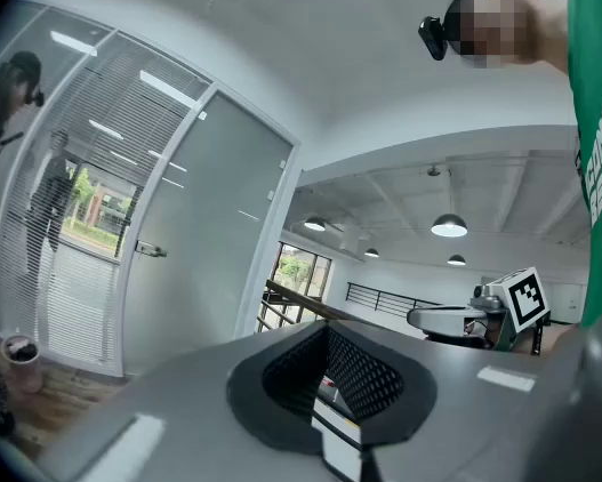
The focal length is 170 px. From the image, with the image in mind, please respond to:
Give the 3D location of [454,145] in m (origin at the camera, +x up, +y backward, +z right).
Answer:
(0.648, -0.785, 1.005)

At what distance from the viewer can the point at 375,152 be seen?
116.1cm

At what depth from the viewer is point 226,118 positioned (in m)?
1.211

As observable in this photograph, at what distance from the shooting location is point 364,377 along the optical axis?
6.7cm

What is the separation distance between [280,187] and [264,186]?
15.5cm

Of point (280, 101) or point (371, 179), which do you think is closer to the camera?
point (280, 101)

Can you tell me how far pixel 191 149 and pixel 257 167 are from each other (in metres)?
0.558

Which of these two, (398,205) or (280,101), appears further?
(398,205)

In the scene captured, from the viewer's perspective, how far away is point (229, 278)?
1.378 m

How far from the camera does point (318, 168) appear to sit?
1.607 meters

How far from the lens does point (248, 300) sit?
4.652 ft

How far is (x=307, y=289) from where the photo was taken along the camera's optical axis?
6605 mm

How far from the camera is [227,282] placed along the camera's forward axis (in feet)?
4.500

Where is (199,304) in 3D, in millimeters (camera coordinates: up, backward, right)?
(-493, -1237, -802)

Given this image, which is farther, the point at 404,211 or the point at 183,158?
the point at 404,211

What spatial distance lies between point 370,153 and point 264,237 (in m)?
1.135

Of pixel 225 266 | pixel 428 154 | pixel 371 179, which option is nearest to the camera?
pixel 428 154

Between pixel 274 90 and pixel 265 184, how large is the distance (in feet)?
3.186

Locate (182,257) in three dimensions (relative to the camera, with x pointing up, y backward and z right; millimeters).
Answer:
(-123, -1158, -871)

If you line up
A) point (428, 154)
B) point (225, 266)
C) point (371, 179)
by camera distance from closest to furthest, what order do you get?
point (428, 154) < point (225, 266) < point (371, 179)

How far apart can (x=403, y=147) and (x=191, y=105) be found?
162.1 cm

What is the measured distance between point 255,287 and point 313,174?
1247mm

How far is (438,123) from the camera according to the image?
80.3 cm
